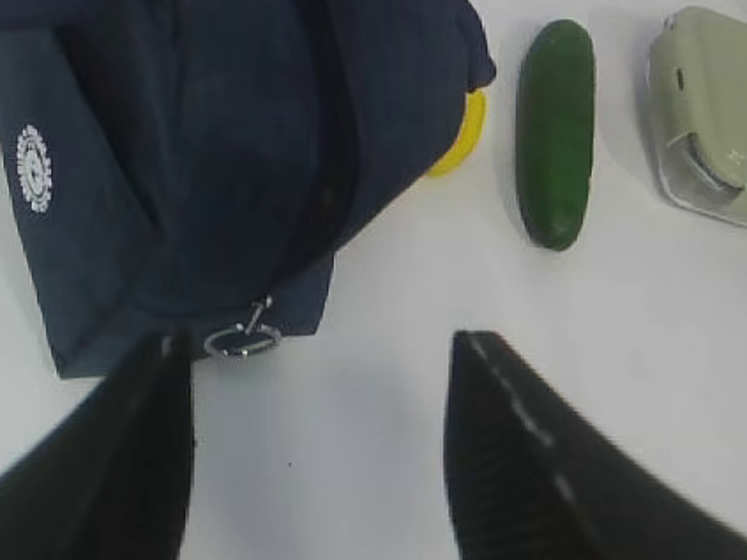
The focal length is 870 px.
What distance along the pointing axis separates the jaws from the bag at <225, 172>, in cm? 12.5 cm
If the gripper moves 10 cm in the direction it points, is it still short of the cucumber, or not? Reply YES or NO. YES
lateral offset of the bag at <225, 172> from the gripper fingers, in cm? left by 2.6 cm
Looking at the image, does the cucumber sit to the right of the end effector? Reply YES or NO. YES
